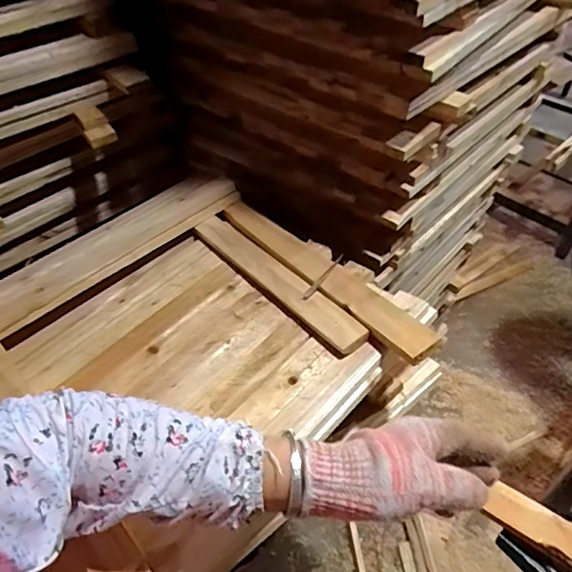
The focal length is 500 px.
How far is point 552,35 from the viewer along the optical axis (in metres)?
0.800

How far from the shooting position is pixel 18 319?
0.624 metres

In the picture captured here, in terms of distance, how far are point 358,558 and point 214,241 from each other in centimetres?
92.8

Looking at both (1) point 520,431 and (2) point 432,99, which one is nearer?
(2) point 432,99

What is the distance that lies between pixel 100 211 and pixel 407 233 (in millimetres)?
537

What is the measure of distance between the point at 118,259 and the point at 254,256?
0.614 ft

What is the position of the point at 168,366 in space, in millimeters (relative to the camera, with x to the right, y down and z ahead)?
(-138, 94, 586)

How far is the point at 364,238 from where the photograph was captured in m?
0.814

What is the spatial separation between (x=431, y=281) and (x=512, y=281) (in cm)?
89.7

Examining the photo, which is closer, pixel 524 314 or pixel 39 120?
pixel 39 120

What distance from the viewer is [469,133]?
75.9cm

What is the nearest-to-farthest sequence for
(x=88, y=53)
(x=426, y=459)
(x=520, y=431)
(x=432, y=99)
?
(x=426, y=459) < (x=432, y=99) < (x=88, y=53) < (x=520, y=431)

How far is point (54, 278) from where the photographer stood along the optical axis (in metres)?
0.656

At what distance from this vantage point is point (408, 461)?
353mm

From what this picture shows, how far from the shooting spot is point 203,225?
2.511 ft

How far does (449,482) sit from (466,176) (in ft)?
2.072

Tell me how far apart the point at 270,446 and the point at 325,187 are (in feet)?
1.584

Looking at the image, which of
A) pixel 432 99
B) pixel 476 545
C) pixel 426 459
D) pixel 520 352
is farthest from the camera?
pixel 520 352

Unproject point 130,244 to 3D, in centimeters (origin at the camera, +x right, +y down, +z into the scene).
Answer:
(-21.8, -5.8, 69.9)

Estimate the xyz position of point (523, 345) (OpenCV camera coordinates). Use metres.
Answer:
(0.787, 0.196, 1.659)

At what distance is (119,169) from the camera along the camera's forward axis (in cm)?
88.3

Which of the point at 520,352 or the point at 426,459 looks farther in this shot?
the point at 520,352

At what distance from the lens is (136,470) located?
34.6 cm
